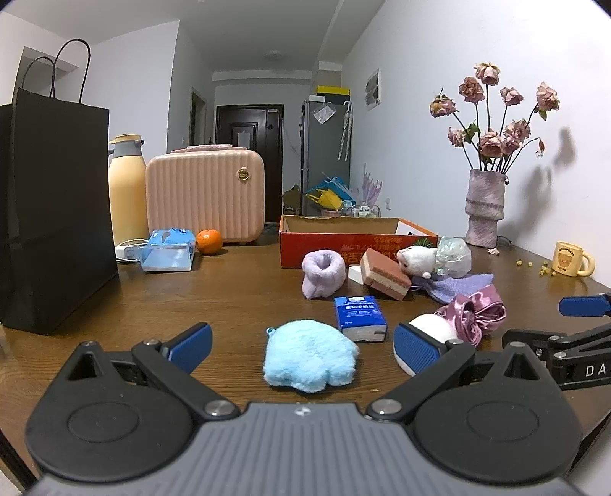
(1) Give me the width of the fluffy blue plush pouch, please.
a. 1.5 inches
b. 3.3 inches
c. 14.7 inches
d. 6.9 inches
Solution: b
